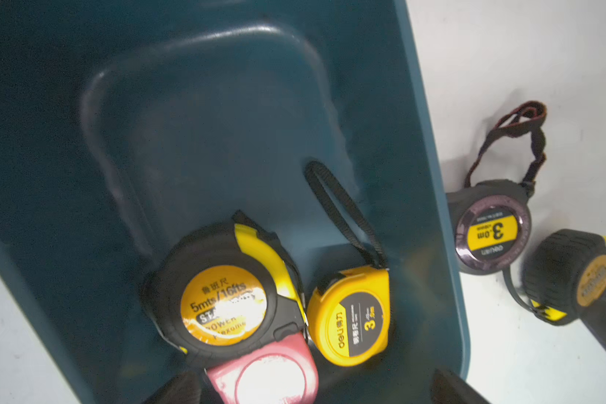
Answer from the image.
In which lateral direction, left or right, does the teal storage box at (123, 120) sit relative to the gripper? Left
From the tips of the fingers, how far forward along the approach axis is the teal storage box at (123, 120)? 89mm
how far r the fingers from the small round tape measure at (221, 298) 65mm
How far does the hand need to go straight ahead to be even with the red-edged strap at (532, 111)? 147mm
